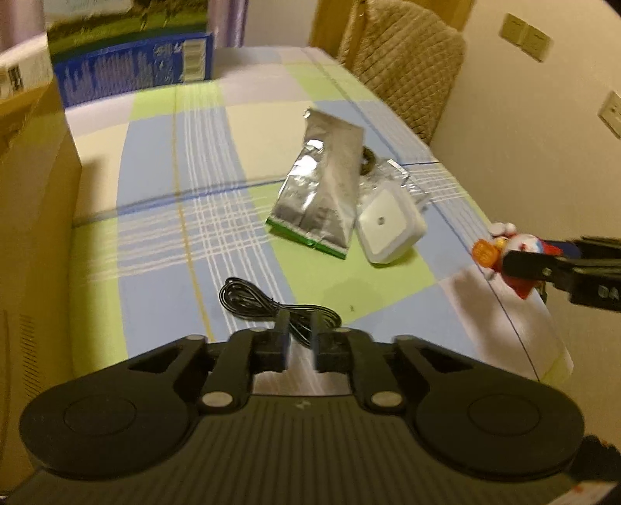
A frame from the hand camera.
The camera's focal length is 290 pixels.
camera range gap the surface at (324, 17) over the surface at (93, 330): 14.5 inches.
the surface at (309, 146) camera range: 11.1 inches.
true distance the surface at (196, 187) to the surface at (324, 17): 23.3 inches.
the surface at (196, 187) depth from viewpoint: 11.5 inches.
